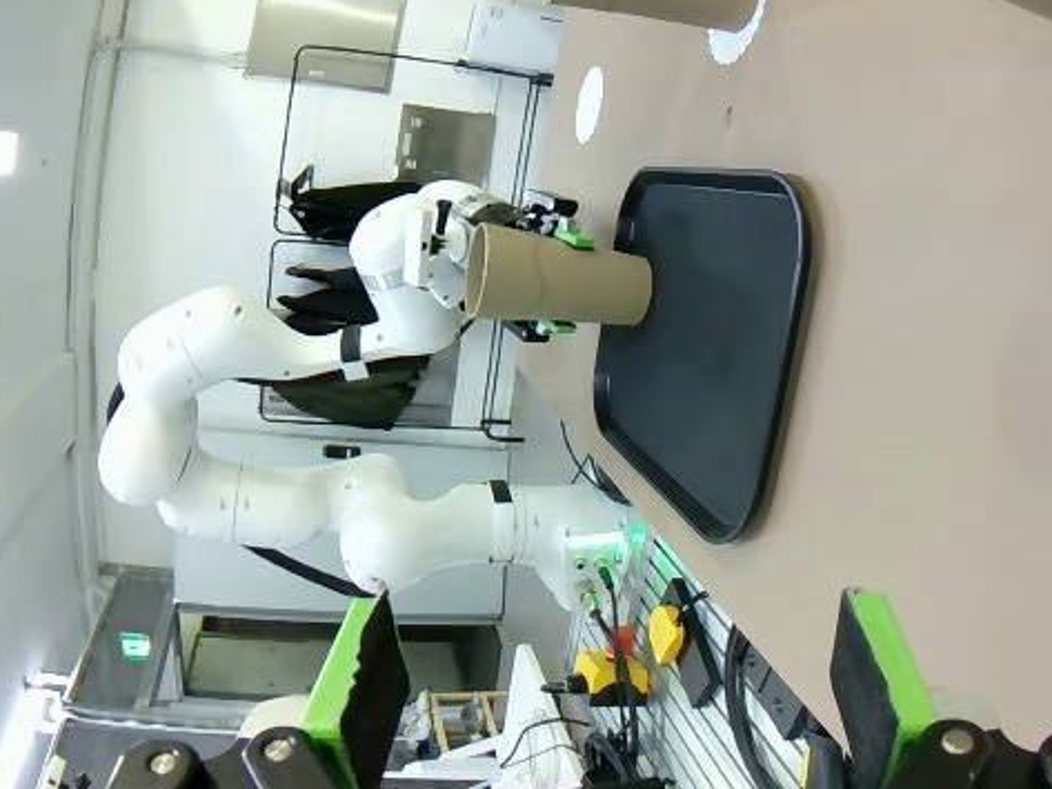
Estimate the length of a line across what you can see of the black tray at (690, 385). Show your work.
Real size ≈ 26.4 cm
Edge pixels: (672, 503), (725, 172)
Size in the image = sqrt((725 - 672)^2 + (503 - 172)^2) = 335 px
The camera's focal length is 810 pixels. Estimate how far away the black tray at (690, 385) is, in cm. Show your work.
Distance from the camera = focal length * real size / size in the image = 810 * 26.4 / 335 = 63.8 cm
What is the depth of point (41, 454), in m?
3.20
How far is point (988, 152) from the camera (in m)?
0.35
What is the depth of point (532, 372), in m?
1.11
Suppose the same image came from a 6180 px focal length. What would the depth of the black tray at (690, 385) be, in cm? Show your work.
Distance from the camera = focal length * real size / size in the image = 6180 * 26.4 / 335 = 487.0 cm
